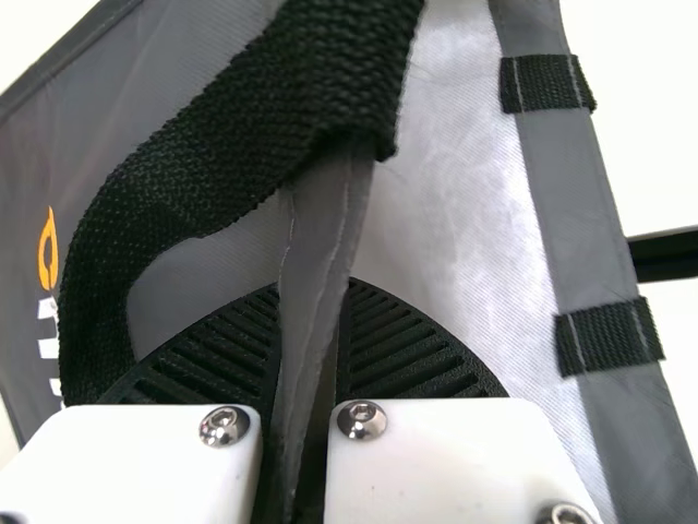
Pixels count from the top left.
Question: Tell me how far into the scene pixel (584,58) sits, measured from the camera. Answer in millimetres. Just the number.
Answer: 376

Question: Distance from pixel (602,68) to pixel (609,72)? Answer in millimetres. Just the number.
Answer: 7

Question: I need the actual distance from pixel (584,58) to pixel (648,42), not the on-screen one. Answer in millimetres. Just the number.
Answer: 49

Question: From the camera, how far is pixel (648,42)? Answer in millimetres. Just the number.
Answer: 338

Question: Pixel (642,131) is less than 200 mm from camera, true? (yes/no)
Answer: no

